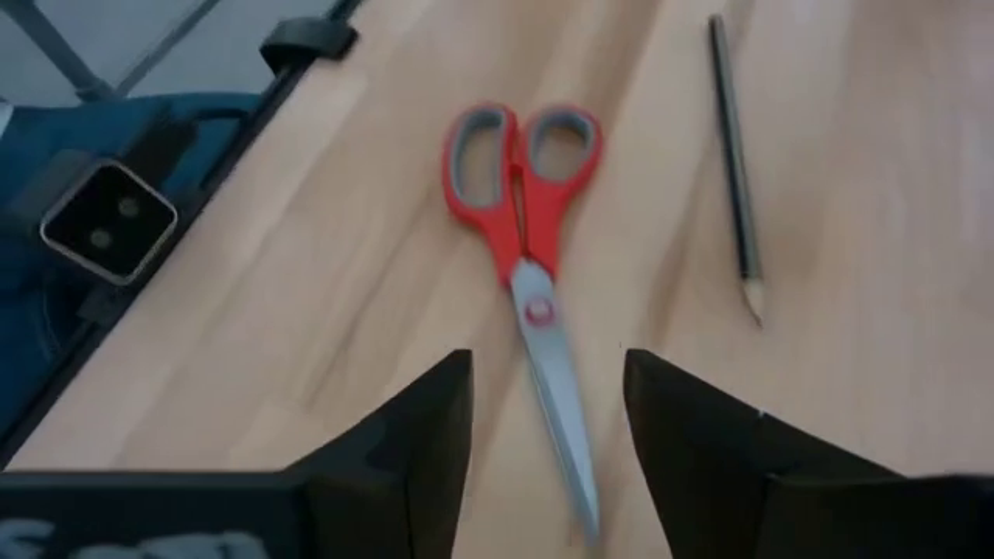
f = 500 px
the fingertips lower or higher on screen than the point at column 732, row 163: lower
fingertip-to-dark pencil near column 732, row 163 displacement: 9.0 centimeters to the right, 2.8 centimeters up, 12.4 centimeters forward
